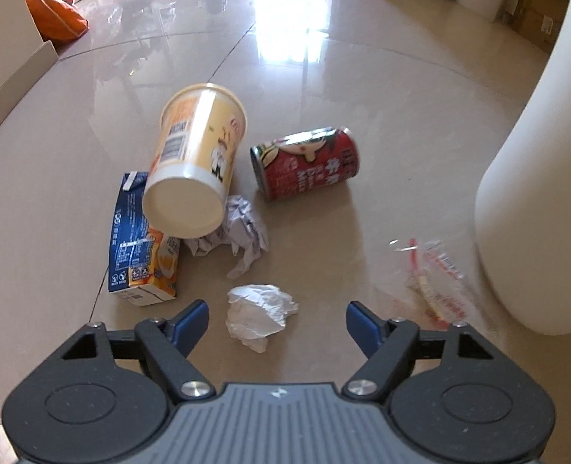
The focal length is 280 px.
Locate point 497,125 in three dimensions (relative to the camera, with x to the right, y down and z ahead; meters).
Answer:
(0.327, -0.166, 0.323)

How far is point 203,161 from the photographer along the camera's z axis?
0.16 meters

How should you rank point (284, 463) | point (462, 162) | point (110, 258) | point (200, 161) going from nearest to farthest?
point (284, 463), point (200, 161), point (110, 258), point (462, 162)

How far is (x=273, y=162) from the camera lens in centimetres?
21.1

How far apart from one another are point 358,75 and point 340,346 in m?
0.35

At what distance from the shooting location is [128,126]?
0.29m

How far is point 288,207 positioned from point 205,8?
1.969 feet

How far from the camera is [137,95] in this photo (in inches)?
12.86

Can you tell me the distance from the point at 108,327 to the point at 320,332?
6.90 inches

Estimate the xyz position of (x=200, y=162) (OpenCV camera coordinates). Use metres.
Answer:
(-0.051, -0.042, 0.162)

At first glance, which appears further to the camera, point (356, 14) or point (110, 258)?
point (356, 14)

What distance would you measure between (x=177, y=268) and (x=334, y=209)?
143 millimetres

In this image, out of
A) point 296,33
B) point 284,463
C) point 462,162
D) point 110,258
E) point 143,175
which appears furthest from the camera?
point 296,33

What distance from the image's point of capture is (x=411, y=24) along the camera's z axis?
485 mm

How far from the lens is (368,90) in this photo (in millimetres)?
329

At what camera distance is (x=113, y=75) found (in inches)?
14.25

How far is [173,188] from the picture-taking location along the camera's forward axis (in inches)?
6.15

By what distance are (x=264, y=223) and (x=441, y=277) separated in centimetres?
15.9

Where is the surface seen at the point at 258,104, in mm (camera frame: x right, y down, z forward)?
(-31, -150, 308)

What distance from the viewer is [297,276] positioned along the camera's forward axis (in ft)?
0.72

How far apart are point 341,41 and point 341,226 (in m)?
0.37

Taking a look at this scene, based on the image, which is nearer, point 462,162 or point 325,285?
point 325,285

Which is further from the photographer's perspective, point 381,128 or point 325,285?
point 381,128
